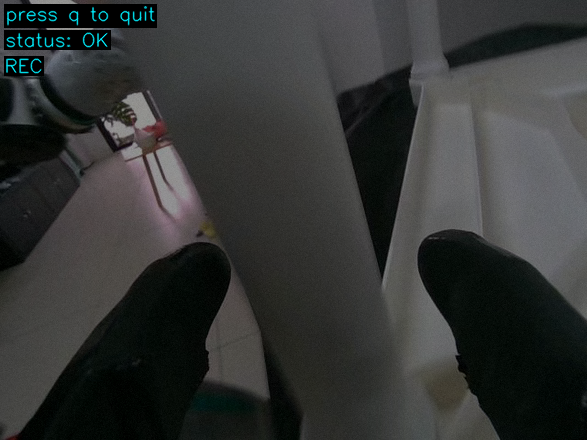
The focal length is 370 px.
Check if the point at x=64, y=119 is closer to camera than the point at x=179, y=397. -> no
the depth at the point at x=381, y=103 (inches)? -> 21.8 inches, roughly.
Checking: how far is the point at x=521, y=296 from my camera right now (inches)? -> I'd estimate 2.6 inches.
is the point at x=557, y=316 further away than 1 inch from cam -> yes
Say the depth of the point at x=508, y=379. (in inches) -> It's roughly 2.5 inches from the lens.
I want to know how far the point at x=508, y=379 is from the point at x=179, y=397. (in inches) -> ~2.3 inches
